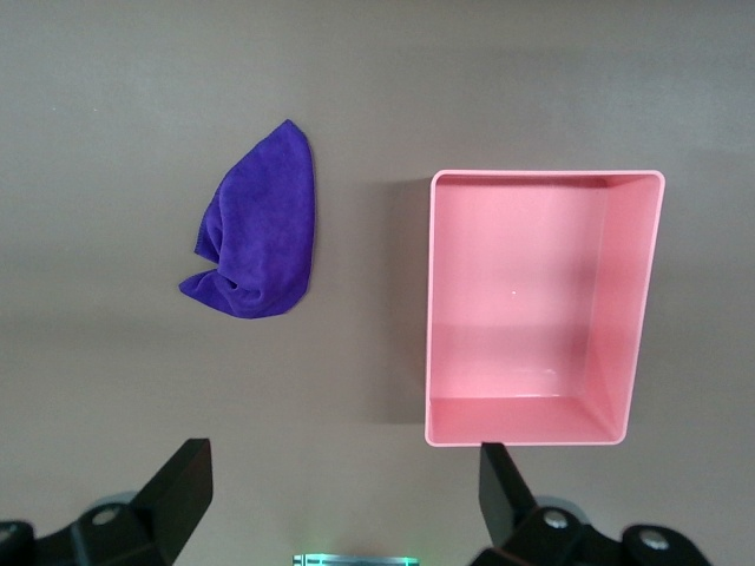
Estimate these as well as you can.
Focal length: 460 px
whats the distance to the cloth seen at (254, 230) from the gripper fingers
(Unit: centimeters) Number only. Answer: 43.5
